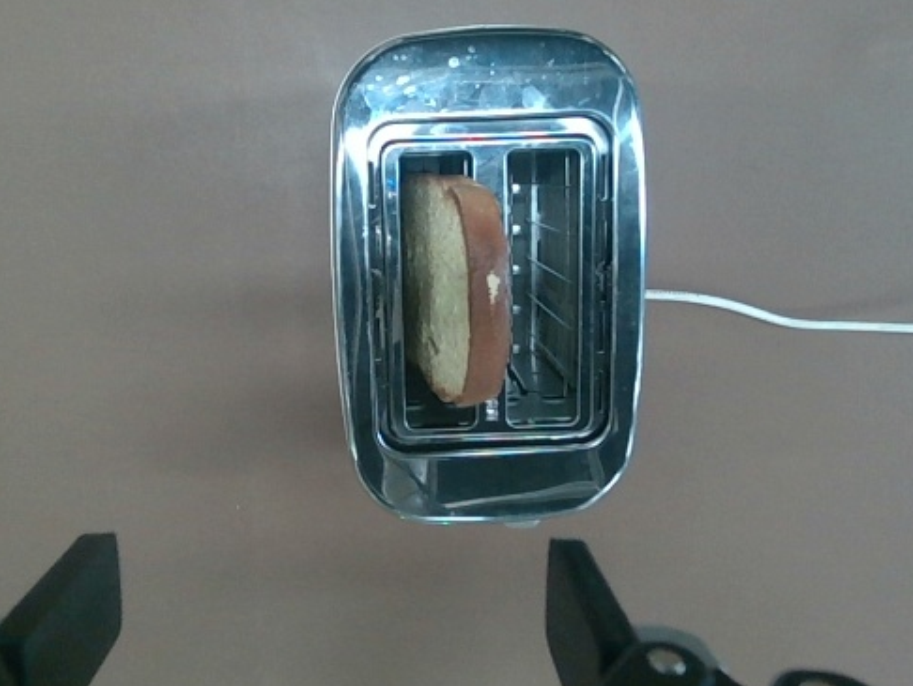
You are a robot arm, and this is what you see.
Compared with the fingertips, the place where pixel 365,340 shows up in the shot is higher.
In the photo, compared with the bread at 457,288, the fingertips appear lower.
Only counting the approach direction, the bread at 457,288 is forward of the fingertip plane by 6.3 inches.
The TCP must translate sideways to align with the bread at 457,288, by 1.6 inches right.
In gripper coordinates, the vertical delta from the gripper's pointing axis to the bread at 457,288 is 1.7 inches up.
